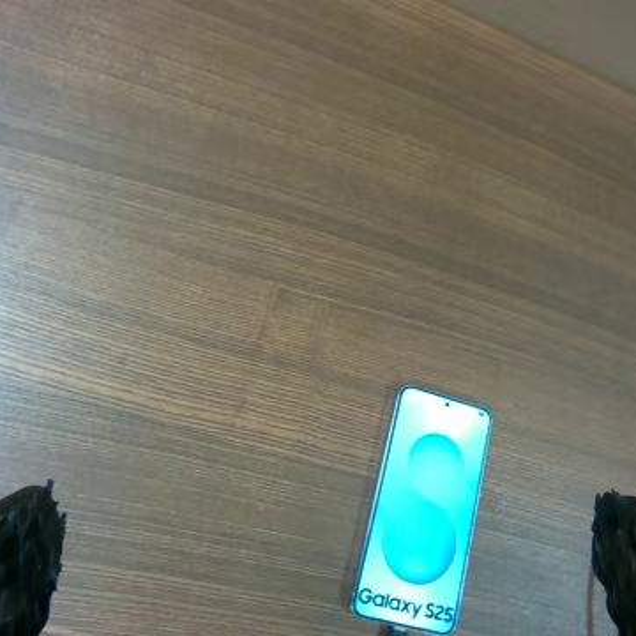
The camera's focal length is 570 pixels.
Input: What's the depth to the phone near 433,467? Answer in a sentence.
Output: That's 37.9cm.
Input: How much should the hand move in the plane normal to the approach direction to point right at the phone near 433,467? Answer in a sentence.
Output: You'd move 6.3cm to the right and 18.3cm down.
